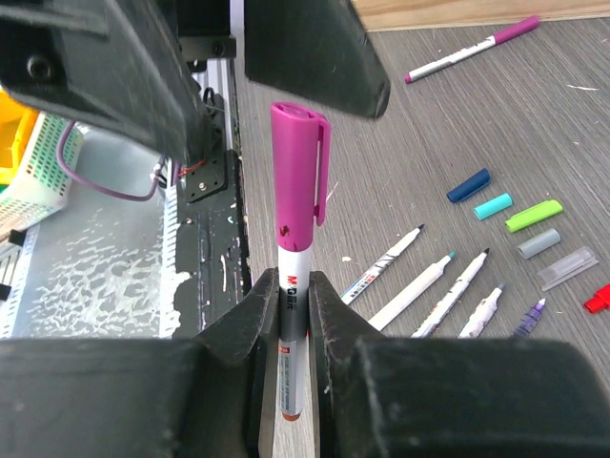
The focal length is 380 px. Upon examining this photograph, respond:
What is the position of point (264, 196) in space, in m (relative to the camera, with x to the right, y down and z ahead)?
(-0.045, -0.047, 0.479)

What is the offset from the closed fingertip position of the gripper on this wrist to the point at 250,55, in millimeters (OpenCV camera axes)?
(-18, -92, 5)

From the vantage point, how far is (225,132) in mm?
565

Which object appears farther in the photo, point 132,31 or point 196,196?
point 196,196

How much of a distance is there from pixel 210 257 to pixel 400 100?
0.985ft

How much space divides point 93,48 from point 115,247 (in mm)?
544

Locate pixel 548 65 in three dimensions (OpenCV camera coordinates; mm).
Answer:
(247, -167, 367)

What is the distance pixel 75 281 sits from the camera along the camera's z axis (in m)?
0.593

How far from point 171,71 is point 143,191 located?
1.928ft

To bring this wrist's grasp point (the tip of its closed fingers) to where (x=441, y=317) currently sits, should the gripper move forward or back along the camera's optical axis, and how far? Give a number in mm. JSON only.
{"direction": "forward", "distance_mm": 163}

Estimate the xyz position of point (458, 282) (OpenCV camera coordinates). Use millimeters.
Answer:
(134, 42, 315)

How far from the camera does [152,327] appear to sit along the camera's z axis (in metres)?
0.471

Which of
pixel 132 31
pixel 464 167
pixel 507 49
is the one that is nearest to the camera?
pixel 132 31

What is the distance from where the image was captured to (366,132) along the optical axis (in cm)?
44.3

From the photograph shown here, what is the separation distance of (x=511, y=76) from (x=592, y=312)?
0.247 meters

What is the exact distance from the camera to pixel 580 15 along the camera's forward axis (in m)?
0.370

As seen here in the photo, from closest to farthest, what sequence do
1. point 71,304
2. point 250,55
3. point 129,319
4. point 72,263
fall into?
1. point 250,55
2. point 129,319
3. point 71,304
4. point 72,263

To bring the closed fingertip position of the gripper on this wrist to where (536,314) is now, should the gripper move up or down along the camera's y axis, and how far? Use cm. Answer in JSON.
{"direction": "down", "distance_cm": 4.3}

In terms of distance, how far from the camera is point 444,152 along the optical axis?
38.2cm

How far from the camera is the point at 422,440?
1.15 inches

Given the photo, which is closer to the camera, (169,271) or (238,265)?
(238,265)

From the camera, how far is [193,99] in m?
0.077

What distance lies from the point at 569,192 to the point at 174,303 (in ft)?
1.416

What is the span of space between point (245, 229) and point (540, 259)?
319mm

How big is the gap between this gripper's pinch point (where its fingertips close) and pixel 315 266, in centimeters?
25.0

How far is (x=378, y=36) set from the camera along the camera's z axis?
0.500 metres
